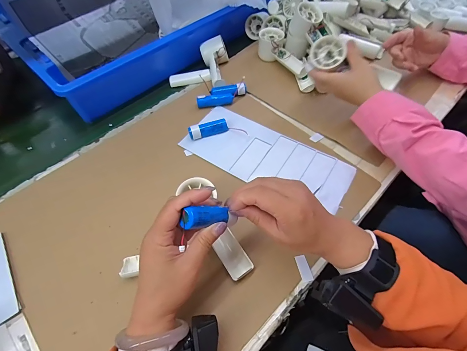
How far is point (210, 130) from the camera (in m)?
0.483
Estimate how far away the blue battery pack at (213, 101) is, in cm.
53.6
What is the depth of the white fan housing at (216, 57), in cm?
57.9
